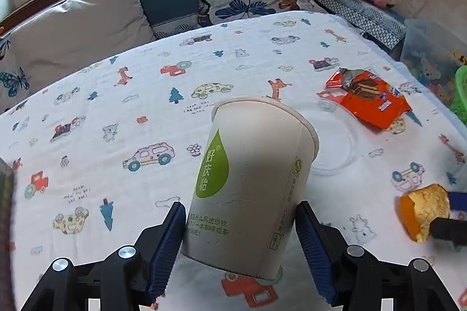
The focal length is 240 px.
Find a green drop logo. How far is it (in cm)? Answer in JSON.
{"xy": [213, 169], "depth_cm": 11.0}
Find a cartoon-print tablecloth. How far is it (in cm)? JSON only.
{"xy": [124, 123], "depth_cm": 25.6}
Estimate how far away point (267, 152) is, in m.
0.107
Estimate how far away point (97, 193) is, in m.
0.201
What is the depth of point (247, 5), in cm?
91.8
